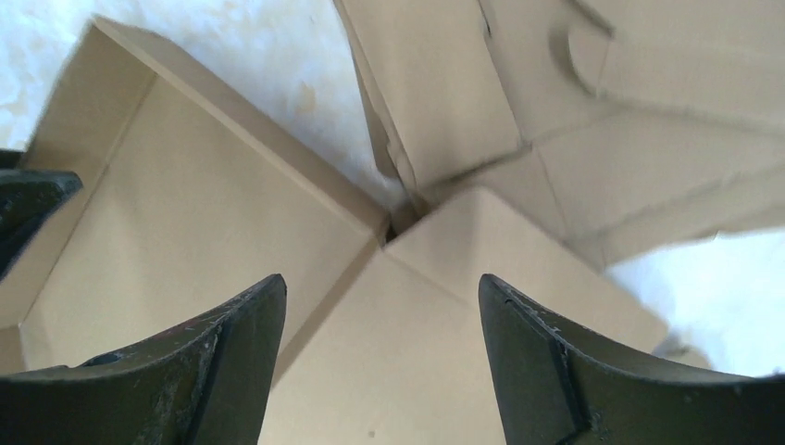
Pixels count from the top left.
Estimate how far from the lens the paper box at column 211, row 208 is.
28.0 centimetres.
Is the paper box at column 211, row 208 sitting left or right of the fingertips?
Left.
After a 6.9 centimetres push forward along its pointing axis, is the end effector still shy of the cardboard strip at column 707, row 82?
Yes.
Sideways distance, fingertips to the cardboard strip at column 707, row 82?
16.0 centimetres right.
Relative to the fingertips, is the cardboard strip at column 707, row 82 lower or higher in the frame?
Higher.
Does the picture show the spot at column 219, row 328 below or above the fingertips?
Below.
